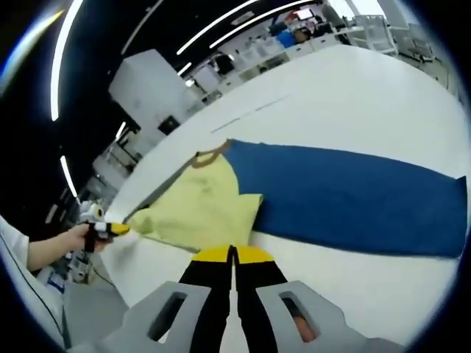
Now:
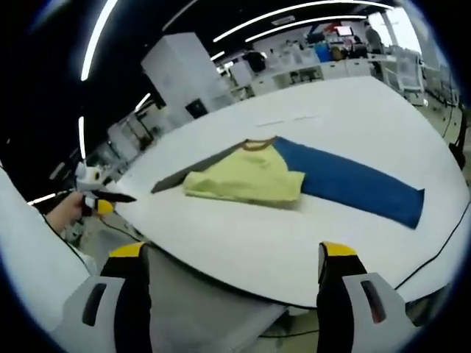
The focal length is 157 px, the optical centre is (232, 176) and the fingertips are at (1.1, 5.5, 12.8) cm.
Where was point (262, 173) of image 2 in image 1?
[204, 202]
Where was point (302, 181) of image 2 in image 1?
[256, 210]
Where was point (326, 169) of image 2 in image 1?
[298, 177]
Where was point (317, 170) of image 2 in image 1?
[282, 182]
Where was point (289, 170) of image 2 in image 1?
[240, 193]
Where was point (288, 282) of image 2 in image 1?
out of view
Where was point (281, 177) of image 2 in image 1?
[225, 206]
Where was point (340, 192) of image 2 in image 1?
[321, 219]
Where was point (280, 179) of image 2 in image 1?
[223, 210]
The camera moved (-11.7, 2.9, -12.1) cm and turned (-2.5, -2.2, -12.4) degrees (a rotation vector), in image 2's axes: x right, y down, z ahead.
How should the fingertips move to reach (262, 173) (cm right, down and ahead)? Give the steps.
Same point in image 1: (204, 202)
Lens distortion: small
With the camera's turn undone = (204, 202) rotated by (2.5, 2.2, 12.4) degrees = (206, 189)
Disparity in x = 206 − 262 = -56 px
Pixels from centre = 206 − 232 = -26 px
Depth = (focal length × move right − pixels from centre × move ahead) / disparity = (157 × (-11.7) − (-26) × (-12.1)) / (-56) = (-1836.9 − 314.6) / (-56) = -2151.5 / (-56) = 38.4 cm
Right of the camera = (x − centre x) × depth / focal length = (262 − 232) × 38.4 / 157 = 7.3 cm
Down from the camera = (y − centre y) × depth / focal length = (173 − 176) × 38.4 / 157 = -0.7 cm
Offset = (right, down, depth) − fingertips = (7.3, -0.7, 38.4) − (1.1, 5.5, 12.8) = (6.2, -6.2, 25.6) cm
Between the fingers? no
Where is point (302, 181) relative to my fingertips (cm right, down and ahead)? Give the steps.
Same point in image 1: (256, 210)
Lens distortion: too large to triangulate
Depth ≈ 29.5 cm
Right of the camera ≈ 14.0 cm
Down from the camera ≈ 0.9 cm
Offset = (right, down, depth) − fingertips = (14.0, 0.9, 29.5) − (1.1, 5.5, 12.8) = (12.9, -4.6, 16.7) cm
Between the fingers? no
